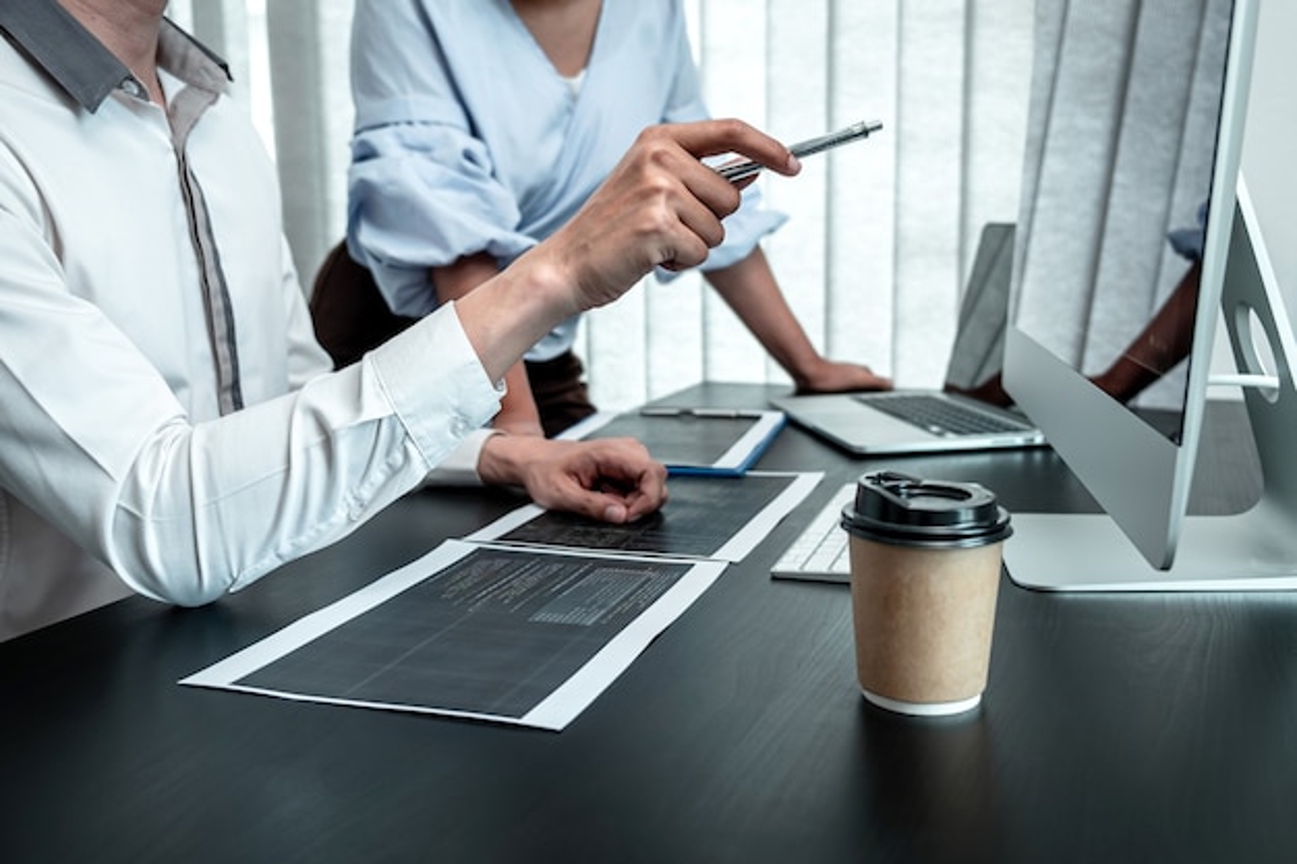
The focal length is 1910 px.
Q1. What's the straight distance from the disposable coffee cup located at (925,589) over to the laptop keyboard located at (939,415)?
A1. roughly 0.82 m

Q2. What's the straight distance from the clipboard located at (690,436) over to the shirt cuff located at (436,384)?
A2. roughly 0.59 m

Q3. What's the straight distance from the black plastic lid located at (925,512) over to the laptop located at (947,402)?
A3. roughly 0.91 m

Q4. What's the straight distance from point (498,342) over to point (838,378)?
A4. roughly 0.91 m

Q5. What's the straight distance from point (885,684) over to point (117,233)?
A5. roughly 0.73 m

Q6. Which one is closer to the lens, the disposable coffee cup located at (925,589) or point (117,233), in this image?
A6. the disposable coffee cup located at (925,589)

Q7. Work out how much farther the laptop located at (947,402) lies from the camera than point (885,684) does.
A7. roughly 0.86 m

